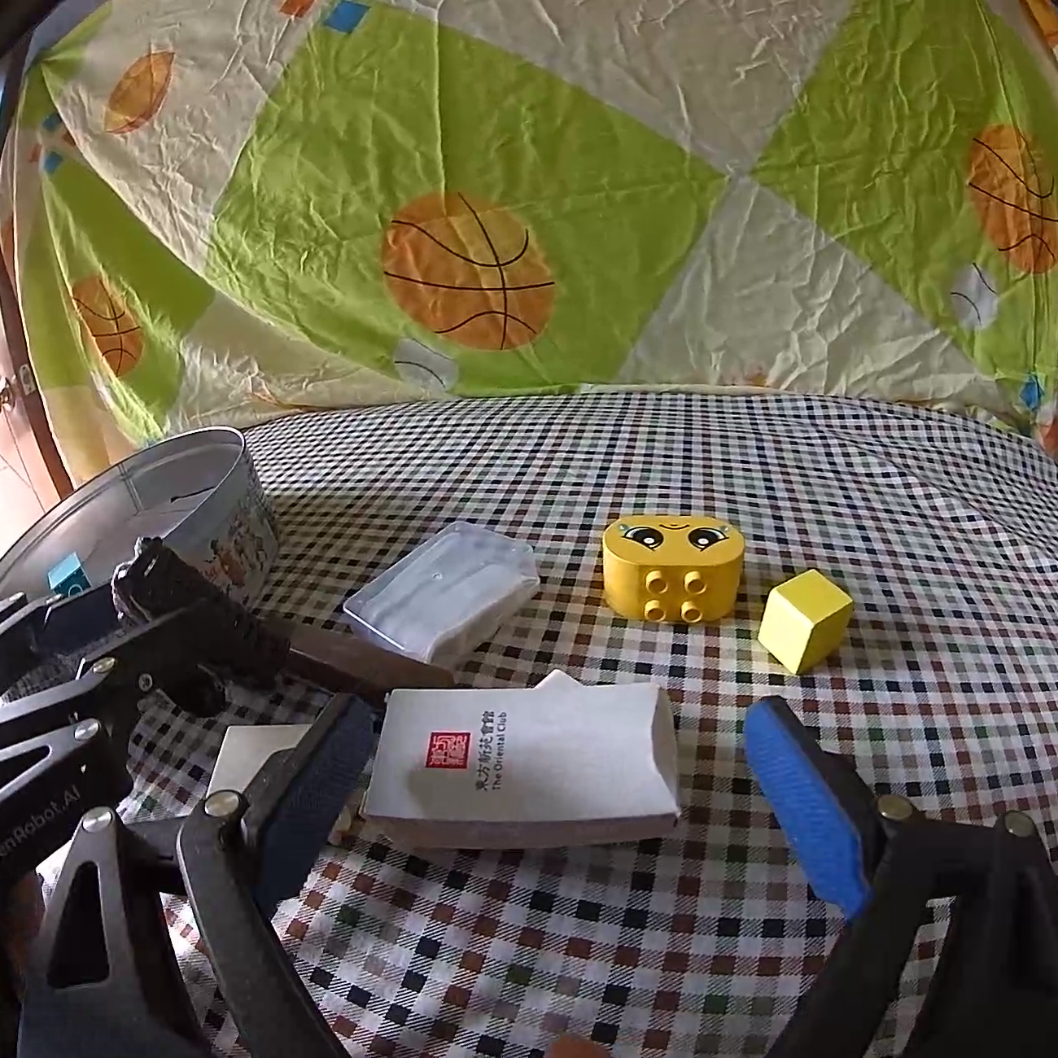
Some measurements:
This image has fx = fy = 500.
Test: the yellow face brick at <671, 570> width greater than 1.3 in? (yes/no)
Yes.
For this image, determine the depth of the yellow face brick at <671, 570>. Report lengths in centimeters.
About 20 cm.
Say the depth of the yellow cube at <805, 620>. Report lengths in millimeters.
About 169 mm.
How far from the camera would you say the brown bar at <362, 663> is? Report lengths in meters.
About 0.18 m.
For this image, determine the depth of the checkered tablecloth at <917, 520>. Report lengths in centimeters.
About 26 cm.
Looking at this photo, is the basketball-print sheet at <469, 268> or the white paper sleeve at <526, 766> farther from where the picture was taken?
The basketball-print sheet.
